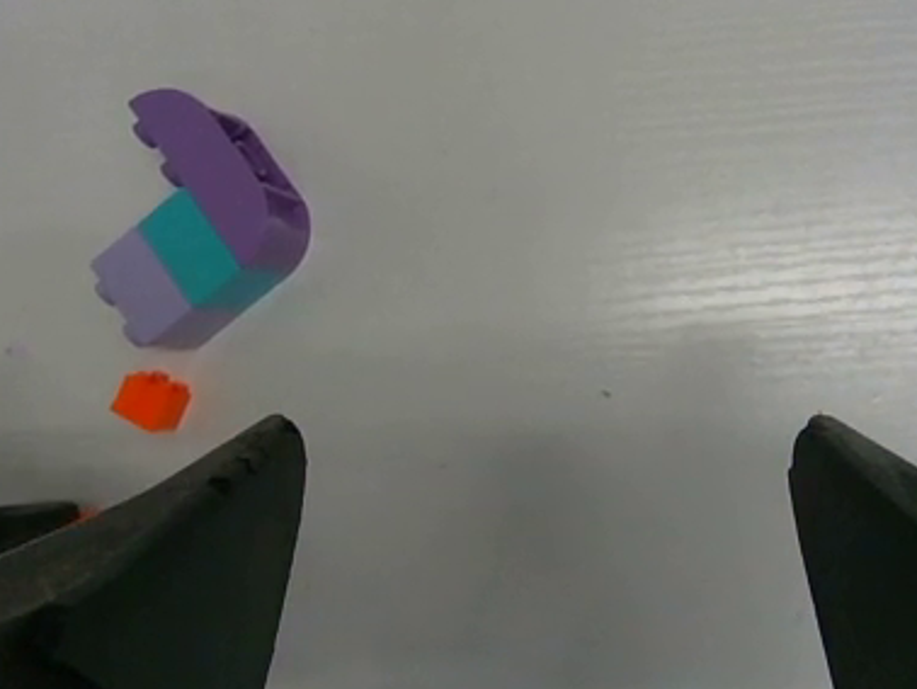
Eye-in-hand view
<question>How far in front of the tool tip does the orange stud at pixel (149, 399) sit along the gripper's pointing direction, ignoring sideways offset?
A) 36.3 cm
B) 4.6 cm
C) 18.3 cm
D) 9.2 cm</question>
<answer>D</answer>
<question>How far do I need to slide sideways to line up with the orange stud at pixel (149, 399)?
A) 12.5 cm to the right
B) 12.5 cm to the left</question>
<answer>B</answer>
